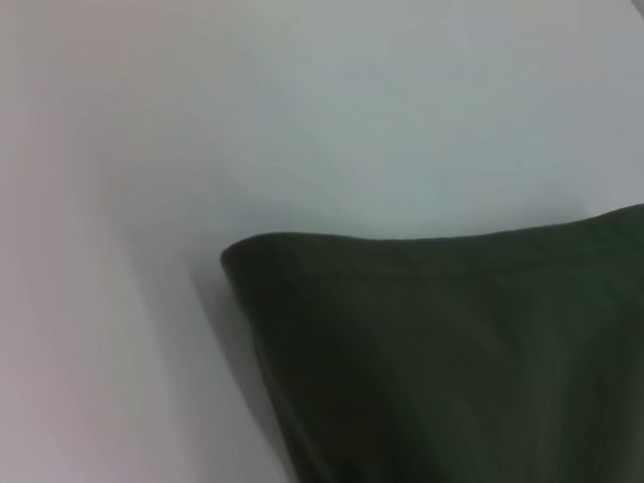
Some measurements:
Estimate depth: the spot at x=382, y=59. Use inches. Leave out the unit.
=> 13.3
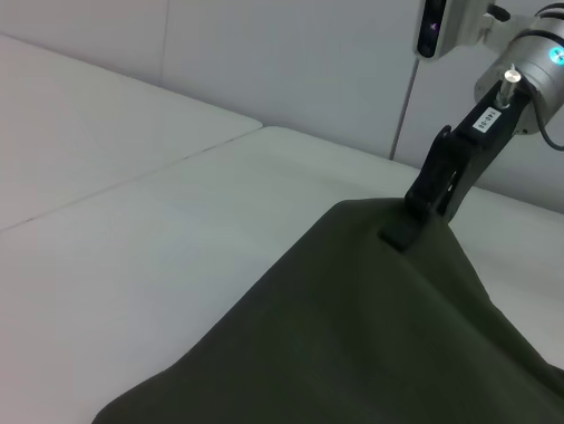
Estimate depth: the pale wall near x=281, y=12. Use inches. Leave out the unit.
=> 36.7
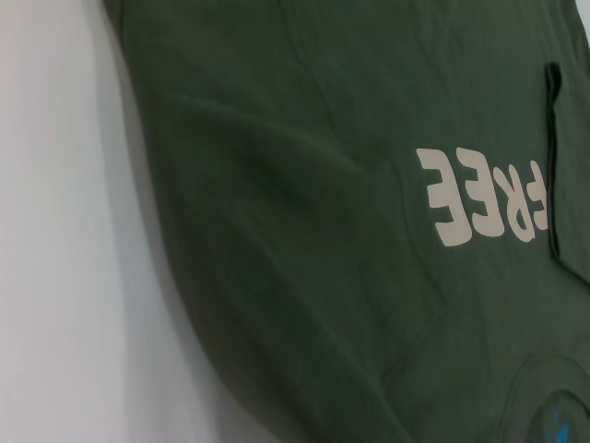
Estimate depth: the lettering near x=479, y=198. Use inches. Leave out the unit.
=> 13.0
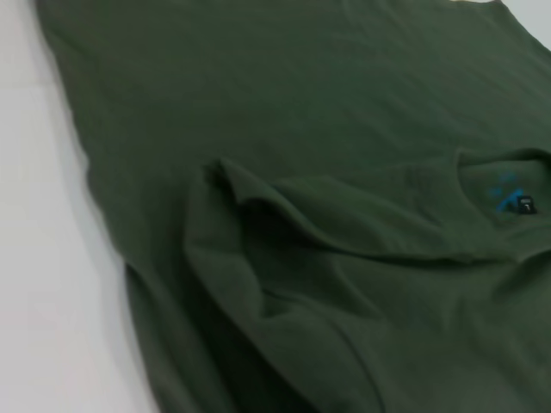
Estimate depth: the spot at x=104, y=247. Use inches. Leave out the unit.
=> 9.5
